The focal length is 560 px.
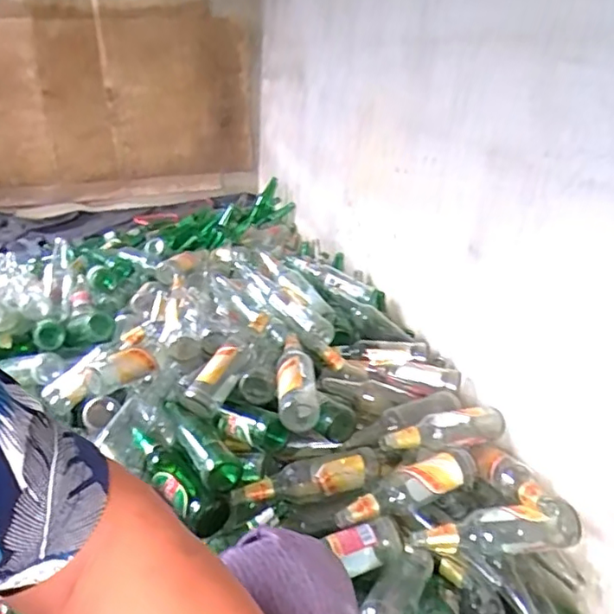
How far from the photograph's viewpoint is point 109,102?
264.8 centimetres

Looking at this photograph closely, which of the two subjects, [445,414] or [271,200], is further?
[271,200]

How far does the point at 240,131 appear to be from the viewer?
2530 millimetres

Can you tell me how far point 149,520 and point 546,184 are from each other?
0.803 metres

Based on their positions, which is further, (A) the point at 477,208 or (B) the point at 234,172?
(B) the point at 234,172

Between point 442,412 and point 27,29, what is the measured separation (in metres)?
2.433

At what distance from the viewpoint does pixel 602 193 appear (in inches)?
31.95

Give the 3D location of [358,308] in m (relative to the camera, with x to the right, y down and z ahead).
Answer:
(0.122, 0.003, 1.334)

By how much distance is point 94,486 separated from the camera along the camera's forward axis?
12.08 inches

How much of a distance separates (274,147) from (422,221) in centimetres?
123.0

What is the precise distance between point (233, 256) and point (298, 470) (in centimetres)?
88.8

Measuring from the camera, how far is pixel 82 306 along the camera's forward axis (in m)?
1.389

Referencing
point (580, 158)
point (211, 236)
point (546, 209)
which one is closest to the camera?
point (580, 158)

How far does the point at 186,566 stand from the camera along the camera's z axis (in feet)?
1.027

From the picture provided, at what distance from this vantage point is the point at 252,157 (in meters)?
2.583

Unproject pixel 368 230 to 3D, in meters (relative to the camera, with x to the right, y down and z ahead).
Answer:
(0.171, -0.212, 1.559)

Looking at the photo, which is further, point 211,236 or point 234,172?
point 234,172

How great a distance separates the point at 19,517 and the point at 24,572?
0.108 ft

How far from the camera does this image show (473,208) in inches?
41.91

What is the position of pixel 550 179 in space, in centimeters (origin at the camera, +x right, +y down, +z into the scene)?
(38.2, -20.0, 88.2)

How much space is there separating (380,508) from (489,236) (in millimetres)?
531

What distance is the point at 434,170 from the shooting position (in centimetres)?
115.8

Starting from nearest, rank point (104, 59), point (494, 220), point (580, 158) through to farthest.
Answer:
point (580, 158) → point (494, 220) → point (104, 59)
